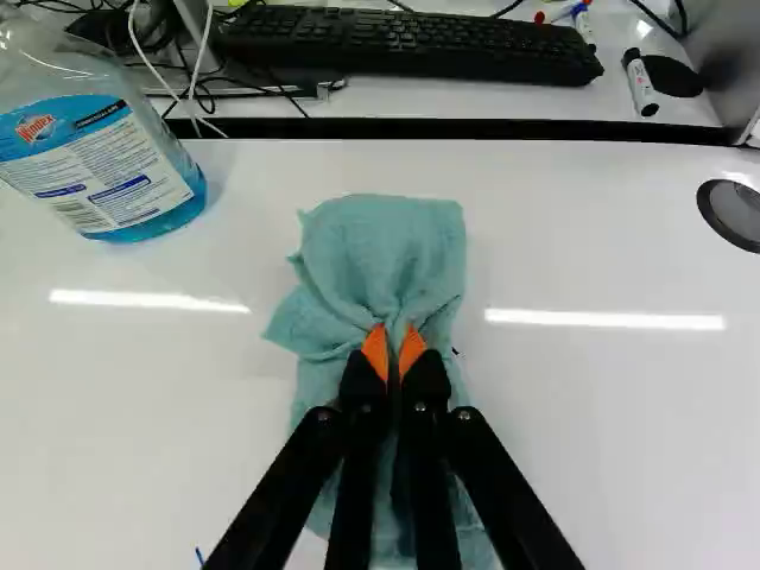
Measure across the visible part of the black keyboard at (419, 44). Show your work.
True size ≈ 43.7 cm
Endpoints: (221, 33), (594, 55)
Size in the image = sqrt((594 - 221)^2 + (55 - 33)^2) = 374 px
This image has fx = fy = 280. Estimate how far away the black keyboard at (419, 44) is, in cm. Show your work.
Depth = focal length * true size / size in the image = 280 * 43.7 / 374 = 32.7 cm
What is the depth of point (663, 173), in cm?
28.7
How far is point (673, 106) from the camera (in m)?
0.325
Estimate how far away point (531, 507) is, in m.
0.088
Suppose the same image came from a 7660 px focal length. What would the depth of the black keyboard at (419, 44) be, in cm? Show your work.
Depth = focal length * true size / size in the image = 7660 * 43.7 / 374 = 895.0 cm
